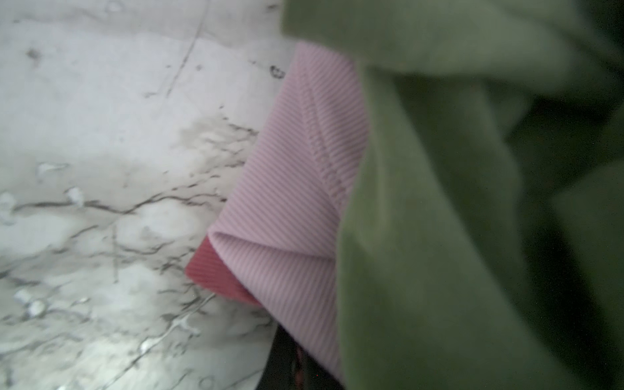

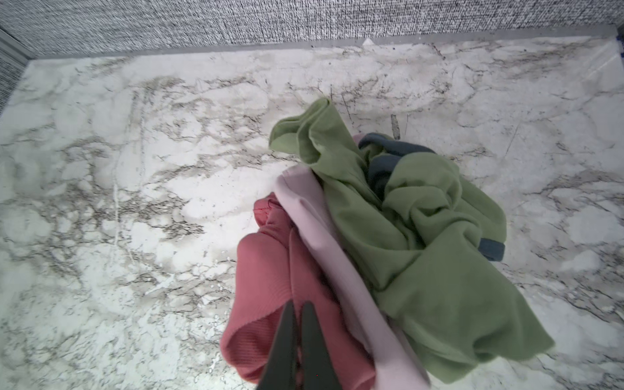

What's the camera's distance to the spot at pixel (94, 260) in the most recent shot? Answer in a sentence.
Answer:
The camera depth at the spot at pixel (94, 260) in the most recent shot is 32.9 centimetres.
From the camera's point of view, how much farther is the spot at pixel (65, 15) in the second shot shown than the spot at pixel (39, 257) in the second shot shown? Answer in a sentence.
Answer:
How much farther the spot at pixel (65, 15) in the second shot shown is than the spot at pixel (39, 257) in the second shot shown from the camera: 5.8 centimetres.
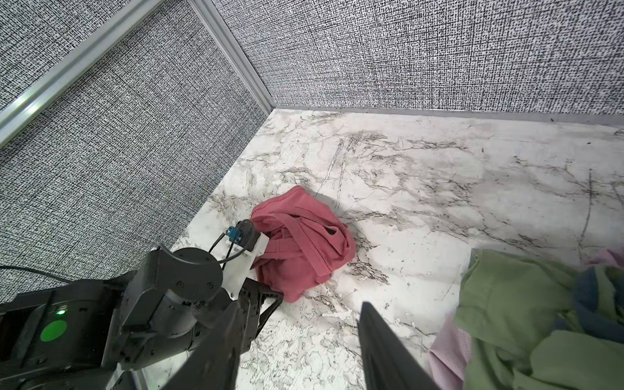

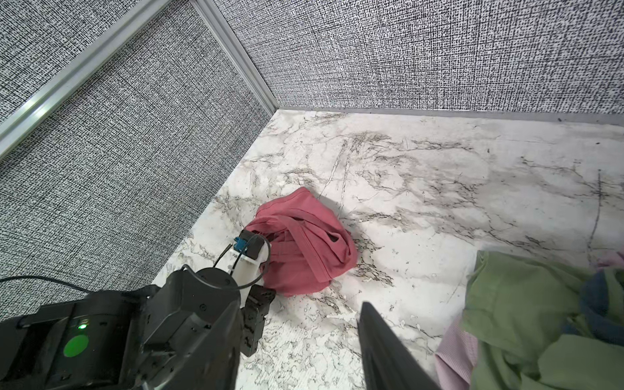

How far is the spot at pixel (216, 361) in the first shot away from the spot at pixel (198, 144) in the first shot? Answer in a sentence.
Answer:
The spot at pixel (216, 361) in the first shot and the spot at pixel (198, 144) in the first shot are 8.4 centimetres apart.
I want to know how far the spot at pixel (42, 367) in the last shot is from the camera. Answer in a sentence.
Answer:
The spot at pixel (42, 367) in the last shot is at a depth of 16.4 centimetres.
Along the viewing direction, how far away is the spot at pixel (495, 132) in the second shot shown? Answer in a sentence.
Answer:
The spot at pixel (495, 132) in the second shot shown sits 30.9 centimetres from the camera.
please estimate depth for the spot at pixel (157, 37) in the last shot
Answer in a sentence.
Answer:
Looking through the camera, the spot at pixel (157, 37) in the last shot is about 52.2 centimetres away.
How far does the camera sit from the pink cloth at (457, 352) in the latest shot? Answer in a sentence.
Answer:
By my estimate, the pink cloth at (457, 352) in the latest shot is 24.1 centimetres from the camera.
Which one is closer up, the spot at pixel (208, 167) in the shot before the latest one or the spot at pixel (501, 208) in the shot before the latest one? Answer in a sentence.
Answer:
Between the spot at pixel (501, 208) in the shot before the latest one and the spot at pixel (208, 167) in the shot before the latest one, the nearer to the camera turns out to be the spot at pixel (501, 208) in the shot before the latest one.
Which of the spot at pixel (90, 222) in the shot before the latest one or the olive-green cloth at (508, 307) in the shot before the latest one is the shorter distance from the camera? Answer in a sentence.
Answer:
Comparing the spot at pixel (90, 222) in the shot before the latest one with the olive-green cloth at (508, 307) in the shot before the latest one, the nearer to the camera is the olive-green cloth at (508, 307) in the shot before the latest one.
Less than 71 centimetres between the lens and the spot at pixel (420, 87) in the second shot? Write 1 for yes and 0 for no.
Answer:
1
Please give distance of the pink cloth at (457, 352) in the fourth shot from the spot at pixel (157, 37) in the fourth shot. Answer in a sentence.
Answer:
The pink cloth at (457, 352) in the fourth shot and the spot at pixel (157, 37) in the fourth shot sit about 79.3 centimetres from each other.
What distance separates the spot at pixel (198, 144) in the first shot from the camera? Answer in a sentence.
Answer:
From the lens, the spot at pixel (198, 144) in the first shot is about 8.8 centimetres away.
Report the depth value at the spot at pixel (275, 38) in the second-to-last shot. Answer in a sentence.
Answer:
The distance between the camera and the spot at pixel (275, 38) in the second-to-last shot comes out to 54.4 centimetres.
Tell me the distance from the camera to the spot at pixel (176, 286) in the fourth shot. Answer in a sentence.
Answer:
The camera depth at the spot at pixel (176, 286) in the fourth shot is 19.6 centimetres.
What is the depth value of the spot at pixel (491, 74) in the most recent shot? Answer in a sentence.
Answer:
Seen from the camera, the spot at pixel (491, 74) in the most recent shot lies at a depth of 36.3 centimetres.
